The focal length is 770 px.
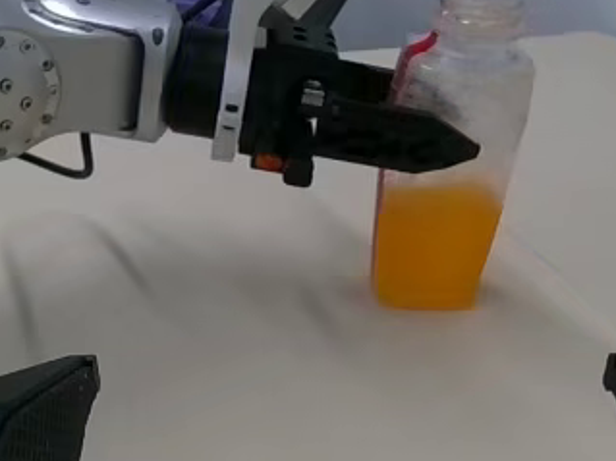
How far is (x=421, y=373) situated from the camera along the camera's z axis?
1.174 ft

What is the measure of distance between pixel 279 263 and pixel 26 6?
0.19m

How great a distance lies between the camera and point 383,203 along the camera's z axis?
1.241 ft

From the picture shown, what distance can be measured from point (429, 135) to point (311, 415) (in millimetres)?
132

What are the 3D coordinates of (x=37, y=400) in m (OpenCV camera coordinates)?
(-0.029, 0.018, 0.079)

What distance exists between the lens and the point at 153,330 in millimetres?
374

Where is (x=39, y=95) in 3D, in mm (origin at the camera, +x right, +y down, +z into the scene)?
(-108, -54, 309)

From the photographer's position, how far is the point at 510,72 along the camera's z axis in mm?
334

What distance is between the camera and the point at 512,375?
36.1cm

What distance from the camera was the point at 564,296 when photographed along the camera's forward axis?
16.47 inches

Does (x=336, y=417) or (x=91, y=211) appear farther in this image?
(x=91, y=211)

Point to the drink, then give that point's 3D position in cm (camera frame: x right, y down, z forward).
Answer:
(435, 245), at (6.2, 0.8, 37.8)

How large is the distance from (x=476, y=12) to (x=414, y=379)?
0.532 ft

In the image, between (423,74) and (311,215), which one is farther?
(311,215)

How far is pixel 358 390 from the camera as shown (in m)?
0.34

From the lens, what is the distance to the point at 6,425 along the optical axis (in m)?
0.07

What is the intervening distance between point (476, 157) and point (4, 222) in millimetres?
277
